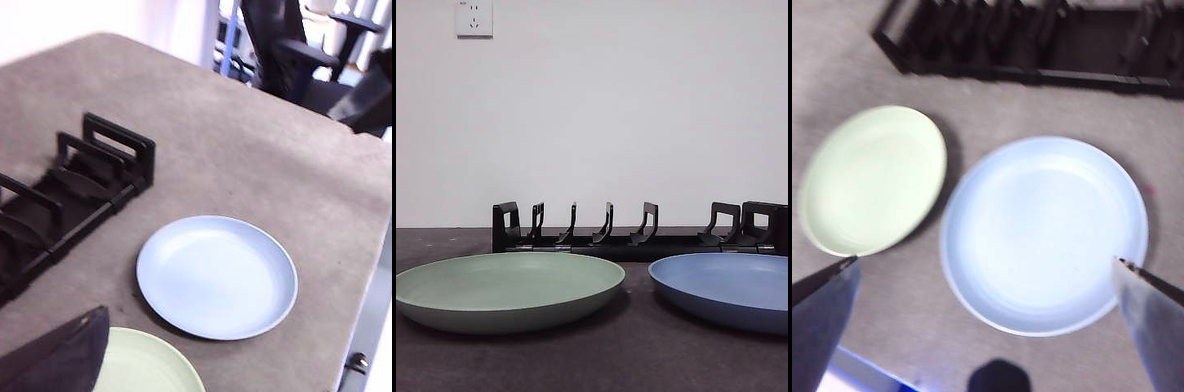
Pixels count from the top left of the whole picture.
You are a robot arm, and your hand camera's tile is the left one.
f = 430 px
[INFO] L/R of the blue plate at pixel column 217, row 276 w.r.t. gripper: left
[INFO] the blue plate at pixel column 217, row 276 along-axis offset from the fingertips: 15 inches
